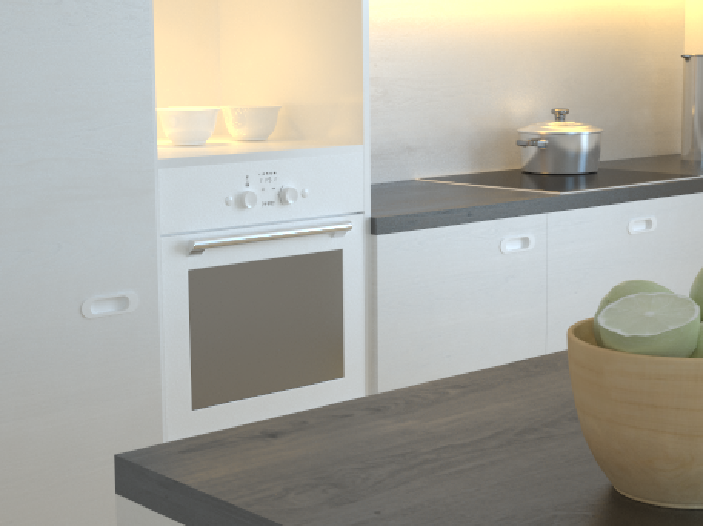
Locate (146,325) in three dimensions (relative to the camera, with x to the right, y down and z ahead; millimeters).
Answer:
(-418, 127, 2780)

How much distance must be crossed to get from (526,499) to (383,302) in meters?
2.01

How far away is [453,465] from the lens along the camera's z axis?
1300mm

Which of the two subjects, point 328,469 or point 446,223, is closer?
point 328,469

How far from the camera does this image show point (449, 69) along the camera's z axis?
409cm

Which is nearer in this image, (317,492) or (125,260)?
(317,492)

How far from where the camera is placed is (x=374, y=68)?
12.8 ft

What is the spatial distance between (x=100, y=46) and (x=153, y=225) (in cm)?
38

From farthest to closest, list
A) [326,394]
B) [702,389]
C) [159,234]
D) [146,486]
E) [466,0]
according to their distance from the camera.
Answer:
[466,0], [326,394], [159,234], [146,486], [702,389]

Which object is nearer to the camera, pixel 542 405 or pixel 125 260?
pixel 542 405

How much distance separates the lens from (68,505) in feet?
8.88

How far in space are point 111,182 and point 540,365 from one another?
1.25 metres

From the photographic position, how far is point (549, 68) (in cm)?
438

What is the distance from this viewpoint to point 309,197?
3.05 meters

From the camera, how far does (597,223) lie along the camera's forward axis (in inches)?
145

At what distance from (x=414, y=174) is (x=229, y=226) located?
120 centimetres

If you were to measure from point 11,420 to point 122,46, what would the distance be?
756 mm

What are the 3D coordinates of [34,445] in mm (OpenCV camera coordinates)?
(-615, 353, 2641)

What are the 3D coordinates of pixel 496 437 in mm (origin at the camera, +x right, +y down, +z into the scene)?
(147, 178, 1391)

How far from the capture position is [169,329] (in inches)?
112

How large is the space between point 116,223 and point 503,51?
189cm

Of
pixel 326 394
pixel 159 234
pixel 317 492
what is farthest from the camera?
pixel 326 394

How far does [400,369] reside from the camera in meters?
3.27
